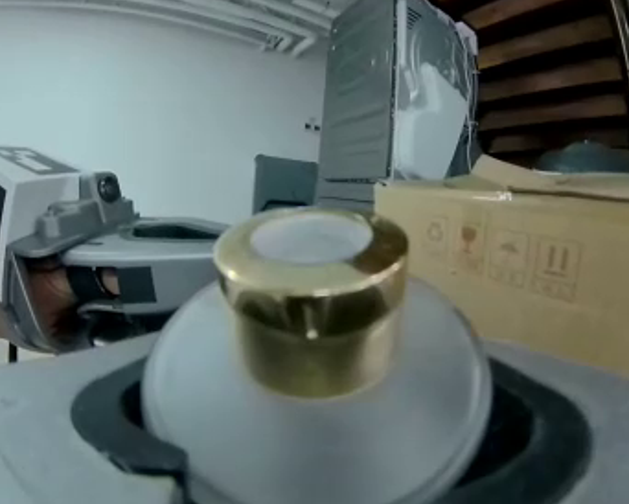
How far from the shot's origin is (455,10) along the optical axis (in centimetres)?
128.5

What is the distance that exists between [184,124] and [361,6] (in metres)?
1.899

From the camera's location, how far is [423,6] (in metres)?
0.806

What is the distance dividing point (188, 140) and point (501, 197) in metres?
2.559

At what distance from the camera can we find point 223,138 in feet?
7.837

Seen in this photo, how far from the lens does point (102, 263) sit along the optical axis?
0.122 metres

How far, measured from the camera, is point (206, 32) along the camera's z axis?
203.9 cm

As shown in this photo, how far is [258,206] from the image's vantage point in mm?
2544

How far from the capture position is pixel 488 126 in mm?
2031

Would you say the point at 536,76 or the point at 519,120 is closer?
the point at 536,76

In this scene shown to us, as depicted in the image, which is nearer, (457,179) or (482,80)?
(457,179)

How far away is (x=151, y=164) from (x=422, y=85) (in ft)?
7.395

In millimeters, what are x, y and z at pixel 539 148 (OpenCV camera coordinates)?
(1959, -803, 1857)

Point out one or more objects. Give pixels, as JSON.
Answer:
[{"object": "bottle", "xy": [315, 392]}, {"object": "gold cap", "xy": [311, 293]}]

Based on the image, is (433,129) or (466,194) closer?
(466,194)

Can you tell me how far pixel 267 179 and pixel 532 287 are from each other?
2469mm

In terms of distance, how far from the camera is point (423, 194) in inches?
16.65

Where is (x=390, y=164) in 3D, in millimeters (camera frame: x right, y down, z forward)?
(266, -296, 901)
